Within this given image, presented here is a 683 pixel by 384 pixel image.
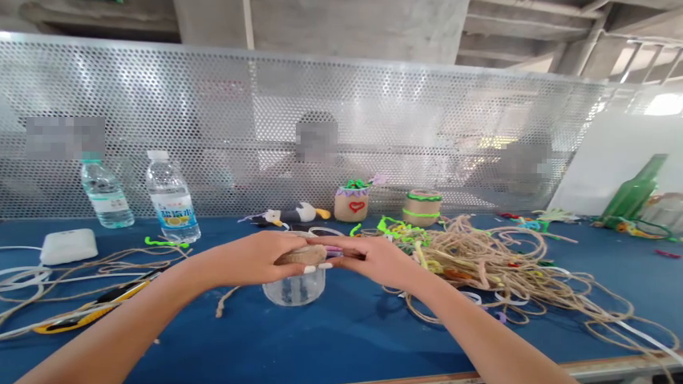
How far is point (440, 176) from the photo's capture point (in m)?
1.175

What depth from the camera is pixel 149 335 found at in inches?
6.86

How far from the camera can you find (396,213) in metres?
0.870

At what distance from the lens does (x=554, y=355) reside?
24.0 centimetres

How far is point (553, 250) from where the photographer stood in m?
0.647

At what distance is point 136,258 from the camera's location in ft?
1.429

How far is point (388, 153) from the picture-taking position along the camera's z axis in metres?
1.166

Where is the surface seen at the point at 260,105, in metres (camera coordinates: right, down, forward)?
(-0.307, -0.416, 1.064)

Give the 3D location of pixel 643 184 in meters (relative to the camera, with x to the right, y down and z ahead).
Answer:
(0.839, -0.019, 0.749)

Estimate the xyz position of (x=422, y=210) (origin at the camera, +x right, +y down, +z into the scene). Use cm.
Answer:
(21.7, 6.8, 69.3)

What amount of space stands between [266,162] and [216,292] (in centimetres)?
80.0

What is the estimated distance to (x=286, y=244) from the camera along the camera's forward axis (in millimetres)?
253

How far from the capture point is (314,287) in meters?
0.300
